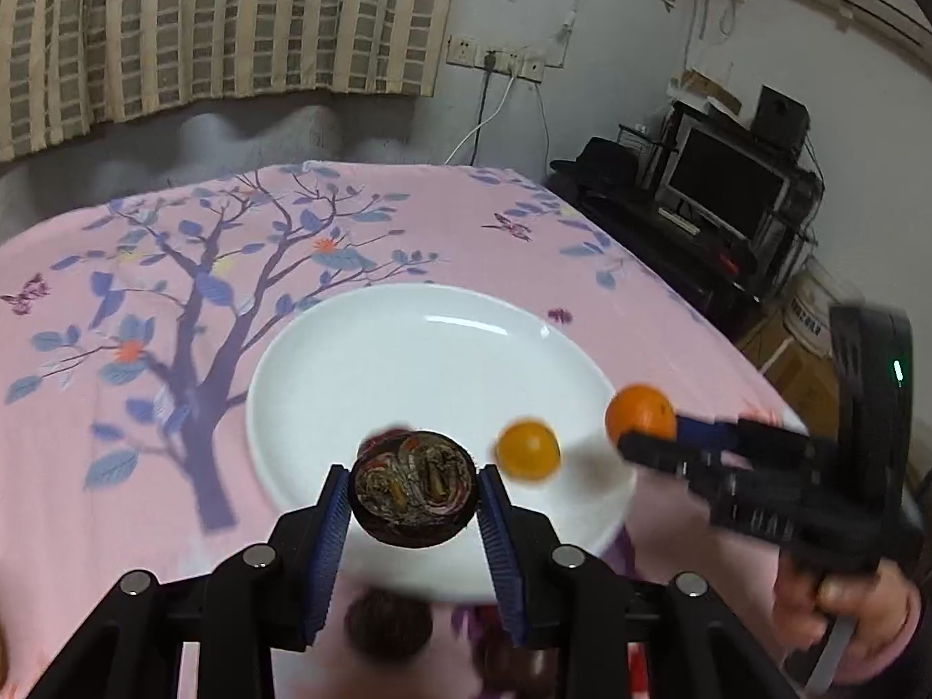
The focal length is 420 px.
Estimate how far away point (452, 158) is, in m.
1.095
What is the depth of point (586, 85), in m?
1.064
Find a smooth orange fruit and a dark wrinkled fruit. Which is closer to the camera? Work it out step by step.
Smooth orange fruit: pixel (525, 453), depth ≈ 24.6 cm
Dark wrinkled fruit: pixel (389, 629), depth ≈ 17.4 cm
Compare the depths: 17.4 < 24.6
Answer: dark wrinkled fruit
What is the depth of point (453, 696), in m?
0.166
